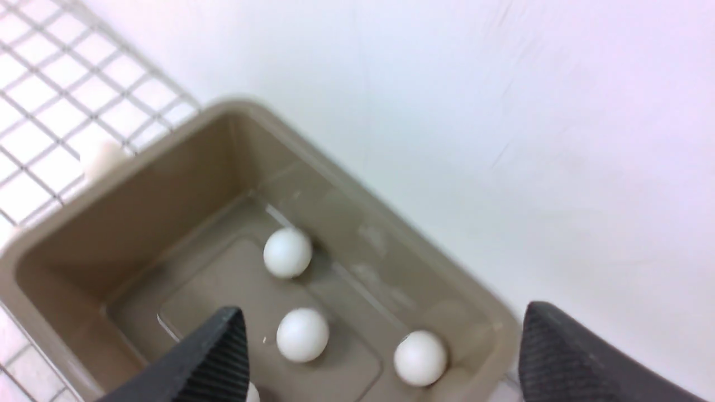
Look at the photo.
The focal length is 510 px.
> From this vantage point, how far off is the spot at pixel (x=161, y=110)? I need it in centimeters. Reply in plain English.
Looks like 49.3cm.
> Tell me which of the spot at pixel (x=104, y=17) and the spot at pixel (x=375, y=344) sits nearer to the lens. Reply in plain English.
Closer: the spot at pixel (x=375, y=344)
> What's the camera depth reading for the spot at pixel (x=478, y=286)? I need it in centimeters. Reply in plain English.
Roughly 34.1cm from the viewpoint.
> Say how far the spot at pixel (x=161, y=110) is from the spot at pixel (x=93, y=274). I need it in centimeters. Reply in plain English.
Looks like 18.3cm.
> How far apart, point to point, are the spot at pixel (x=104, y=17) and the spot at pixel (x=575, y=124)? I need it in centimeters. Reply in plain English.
roughly 52.7cm
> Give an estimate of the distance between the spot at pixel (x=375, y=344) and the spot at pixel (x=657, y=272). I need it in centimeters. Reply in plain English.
Around 21.4cm.
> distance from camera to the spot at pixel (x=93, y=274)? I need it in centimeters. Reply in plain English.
Its depth is about 38.3cm.
